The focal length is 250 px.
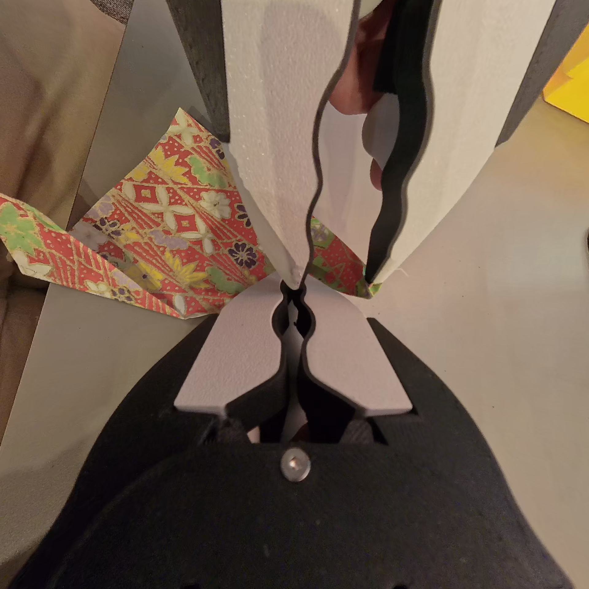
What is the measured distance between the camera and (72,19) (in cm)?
15.7

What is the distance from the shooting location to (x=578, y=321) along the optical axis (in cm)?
21.6

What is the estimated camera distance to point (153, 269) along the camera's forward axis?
0.122 m

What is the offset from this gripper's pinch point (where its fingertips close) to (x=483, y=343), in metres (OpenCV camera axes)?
(0.138, 0.046, 0.037)

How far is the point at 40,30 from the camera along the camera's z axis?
0.480 feet

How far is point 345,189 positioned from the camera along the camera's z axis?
170 millimetres

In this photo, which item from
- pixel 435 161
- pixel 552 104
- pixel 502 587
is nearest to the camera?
pixel 502 587

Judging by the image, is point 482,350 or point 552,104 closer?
point 482,350

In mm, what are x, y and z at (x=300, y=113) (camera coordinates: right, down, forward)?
(2, -44, 60)

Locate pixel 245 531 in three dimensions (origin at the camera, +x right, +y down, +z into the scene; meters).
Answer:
(-0.008, 0.039, 0.041)

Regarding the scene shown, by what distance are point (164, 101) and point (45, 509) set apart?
0.666 ft

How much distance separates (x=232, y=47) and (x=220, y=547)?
93mm

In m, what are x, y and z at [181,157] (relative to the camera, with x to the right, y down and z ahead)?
(-0.061, -0.075, 0.135)

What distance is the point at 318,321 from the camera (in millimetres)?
91

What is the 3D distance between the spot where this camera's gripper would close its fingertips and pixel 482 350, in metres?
0.149

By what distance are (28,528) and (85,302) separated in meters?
0.088

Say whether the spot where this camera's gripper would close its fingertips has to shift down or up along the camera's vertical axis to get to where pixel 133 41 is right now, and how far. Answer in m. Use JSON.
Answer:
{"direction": "up", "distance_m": 0.136}

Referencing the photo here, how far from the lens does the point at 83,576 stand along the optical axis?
36mm

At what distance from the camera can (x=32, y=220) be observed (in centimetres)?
9.7

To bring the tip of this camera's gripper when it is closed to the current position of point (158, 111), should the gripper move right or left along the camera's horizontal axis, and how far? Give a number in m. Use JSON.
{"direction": "left", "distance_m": 0.078}

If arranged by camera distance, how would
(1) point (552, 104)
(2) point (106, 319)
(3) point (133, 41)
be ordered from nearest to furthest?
(2) point (106, 319), (3) point (133, 41), (1) point (552, 104)

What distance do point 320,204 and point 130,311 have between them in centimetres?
12.5

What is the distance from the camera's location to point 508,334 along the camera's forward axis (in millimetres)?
189

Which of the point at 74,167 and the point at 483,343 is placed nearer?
the point at 74,167

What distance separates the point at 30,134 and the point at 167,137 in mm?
87

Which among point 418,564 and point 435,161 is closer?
point 418,564

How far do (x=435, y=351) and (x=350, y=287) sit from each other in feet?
0.299
